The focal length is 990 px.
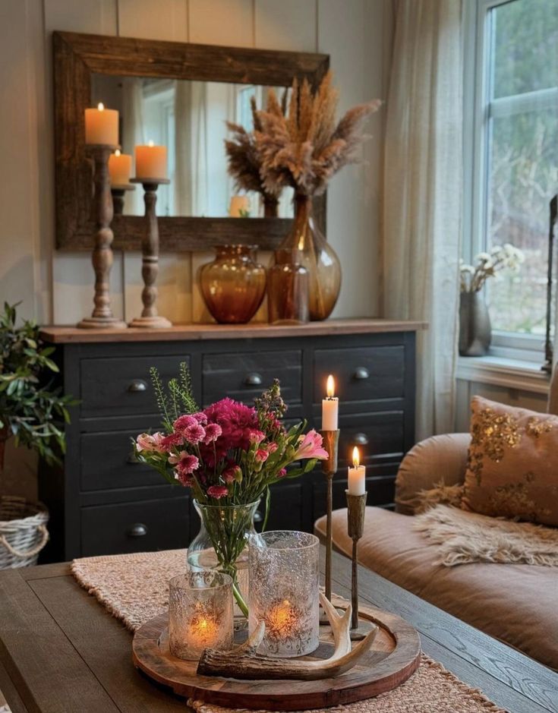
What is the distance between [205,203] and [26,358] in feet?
3.25

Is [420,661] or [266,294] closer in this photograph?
[420,661]

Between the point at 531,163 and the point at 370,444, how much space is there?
1190 millimetres

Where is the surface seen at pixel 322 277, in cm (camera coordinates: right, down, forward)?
(16, -29, 363)

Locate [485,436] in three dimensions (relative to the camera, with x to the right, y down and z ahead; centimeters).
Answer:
(57, 22, 275)

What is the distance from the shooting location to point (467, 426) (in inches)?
152

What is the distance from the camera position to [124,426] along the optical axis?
125 inches

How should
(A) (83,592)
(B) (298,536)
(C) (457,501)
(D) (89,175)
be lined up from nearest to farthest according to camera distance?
1. (B) (298,536)
2. (A) (83,592)
3. (C) (457,501)
4. (D) (89,175)

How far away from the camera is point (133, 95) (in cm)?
355

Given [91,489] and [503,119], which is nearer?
[91,489]

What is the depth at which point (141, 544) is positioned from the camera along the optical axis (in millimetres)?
3227

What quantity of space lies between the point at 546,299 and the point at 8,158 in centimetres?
196

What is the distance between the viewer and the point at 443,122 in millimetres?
3760

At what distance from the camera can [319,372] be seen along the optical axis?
11.4 ft

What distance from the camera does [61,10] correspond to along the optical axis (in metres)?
3.44

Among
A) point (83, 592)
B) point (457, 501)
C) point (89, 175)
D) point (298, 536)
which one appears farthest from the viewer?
point (89, 175)

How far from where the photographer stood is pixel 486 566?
2346 mm

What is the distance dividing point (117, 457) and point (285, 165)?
1170 mm

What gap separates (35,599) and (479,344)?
7.65 ft

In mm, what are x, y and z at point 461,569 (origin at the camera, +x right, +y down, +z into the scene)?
(432, 503, 2340)

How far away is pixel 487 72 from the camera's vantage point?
382 centimetres

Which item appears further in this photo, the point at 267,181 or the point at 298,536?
the point at 267,181

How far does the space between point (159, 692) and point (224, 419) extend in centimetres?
43
